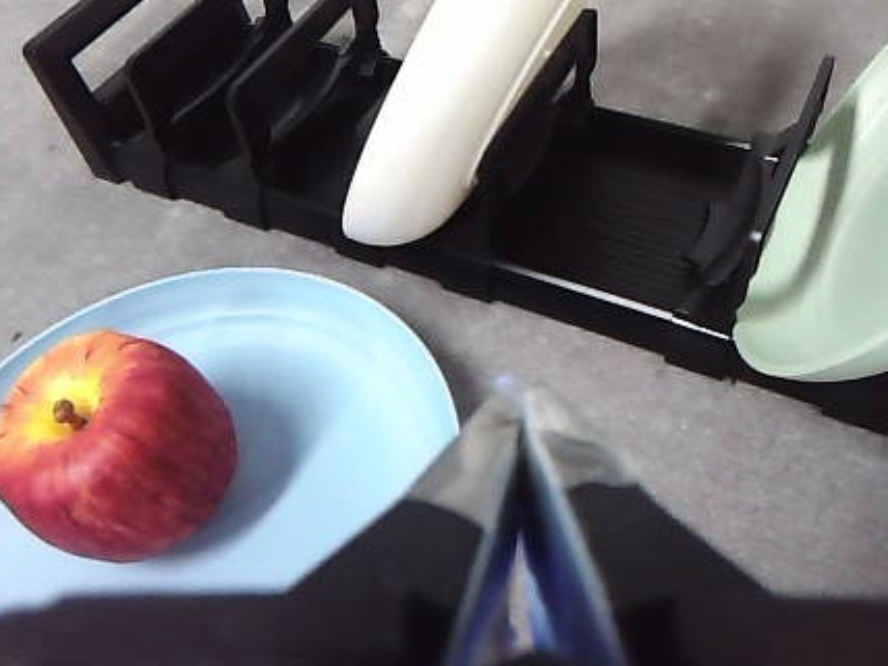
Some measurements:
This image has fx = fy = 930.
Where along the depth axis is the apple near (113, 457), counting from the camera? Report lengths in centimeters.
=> about 28.1 cm
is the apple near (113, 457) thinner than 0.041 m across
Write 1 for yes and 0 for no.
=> 0
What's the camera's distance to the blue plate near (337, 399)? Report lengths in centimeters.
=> about 35.8 cm
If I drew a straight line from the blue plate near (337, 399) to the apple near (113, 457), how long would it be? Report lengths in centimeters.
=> about 9.3 cm
